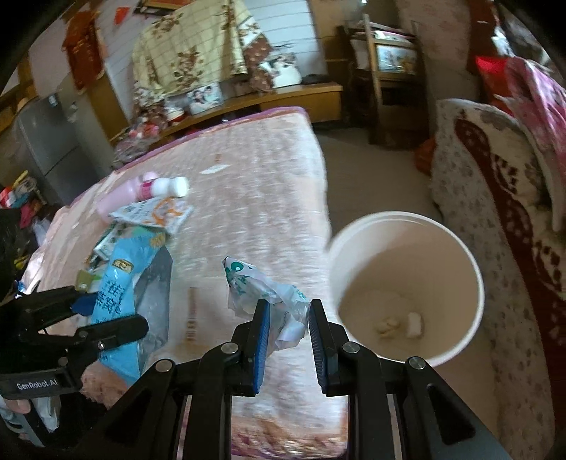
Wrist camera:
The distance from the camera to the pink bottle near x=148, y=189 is 0.364 metres.
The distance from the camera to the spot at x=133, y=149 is 1.255 metres.
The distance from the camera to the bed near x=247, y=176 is 0.371 metres.
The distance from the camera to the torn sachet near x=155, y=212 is 0.300 metres.
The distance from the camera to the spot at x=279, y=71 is 1.207 metres.
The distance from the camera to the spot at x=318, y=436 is 0.120 metres.
